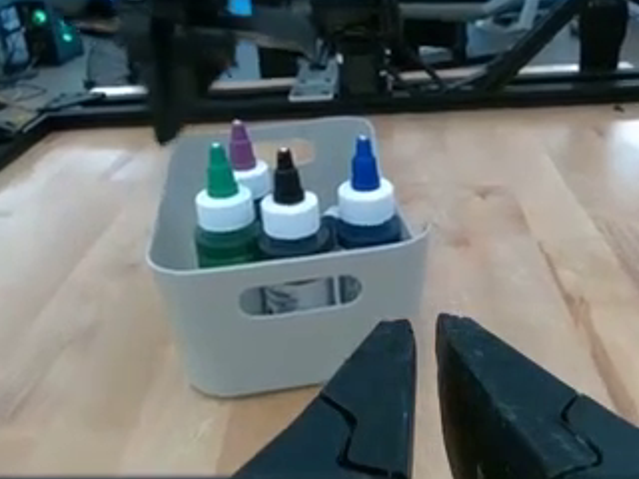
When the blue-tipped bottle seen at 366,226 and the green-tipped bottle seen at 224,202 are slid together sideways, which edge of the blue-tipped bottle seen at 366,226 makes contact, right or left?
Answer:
left
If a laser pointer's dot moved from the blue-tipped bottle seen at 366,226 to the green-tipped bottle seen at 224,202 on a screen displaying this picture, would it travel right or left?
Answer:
left
